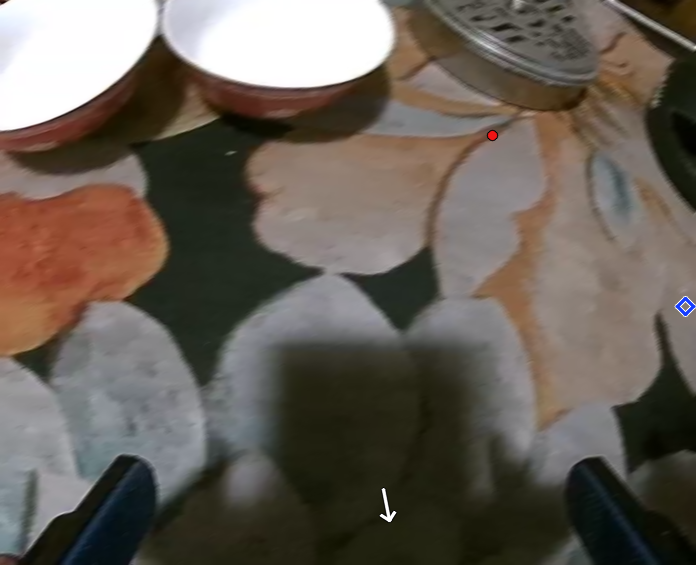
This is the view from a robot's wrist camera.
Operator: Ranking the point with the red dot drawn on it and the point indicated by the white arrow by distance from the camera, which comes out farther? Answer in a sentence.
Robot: From the camera's viewpoint, the farther of the point with the red dot drawn on it and the point indicated by the white arrow is the point with the red dot drawn on it.
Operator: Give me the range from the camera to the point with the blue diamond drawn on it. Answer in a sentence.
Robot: The camera sees the point with the blue diamond drawn on it at a depth of 256 mm.
